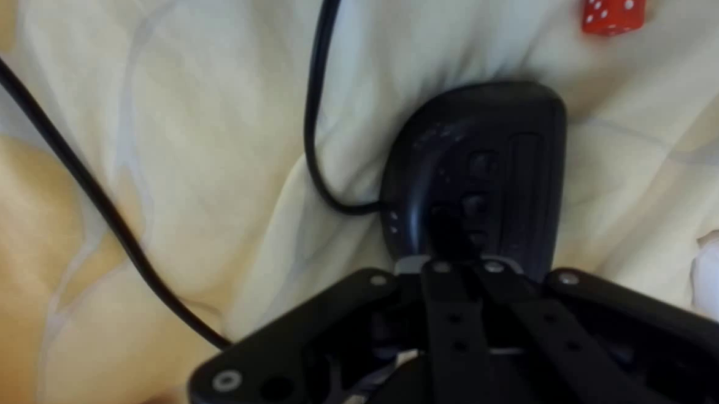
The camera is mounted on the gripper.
Prompt: Pixel (333, 169) — depth? Use centimetres. A rough figure will do.
Response: 17

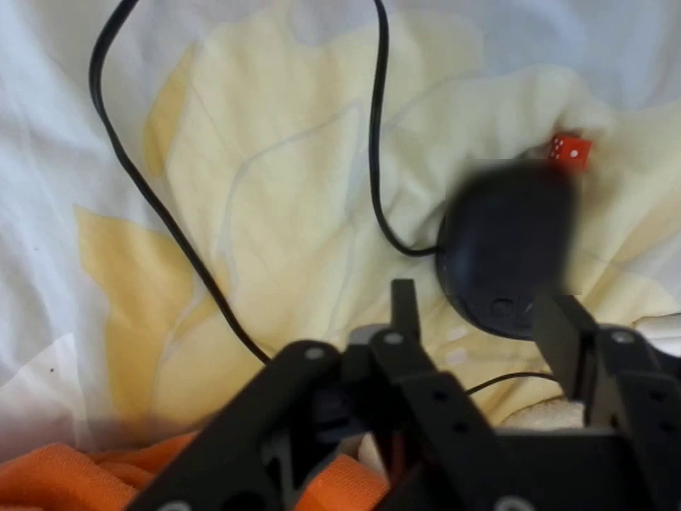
Prompt: The die located at (570, 152) — depth? Use centimetres. A rough figure will do.
Response: 27

